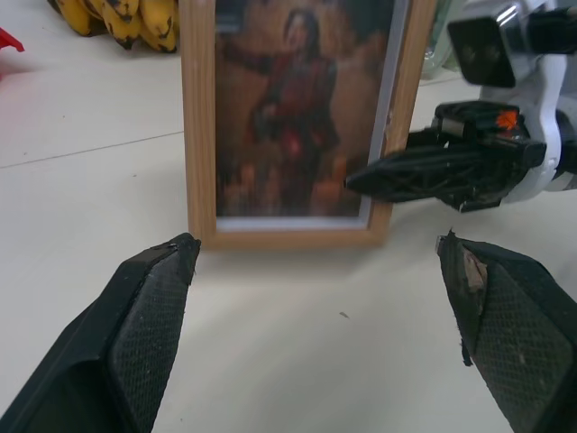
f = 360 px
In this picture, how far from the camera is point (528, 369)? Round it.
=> Roughly 7 cm
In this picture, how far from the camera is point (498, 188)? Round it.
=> Roughly 20 cm
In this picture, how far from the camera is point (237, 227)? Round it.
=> Roughly 21 cm
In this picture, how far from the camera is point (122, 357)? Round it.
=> Roughly 6 cm
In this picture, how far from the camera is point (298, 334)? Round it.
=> Roughly 21 cm
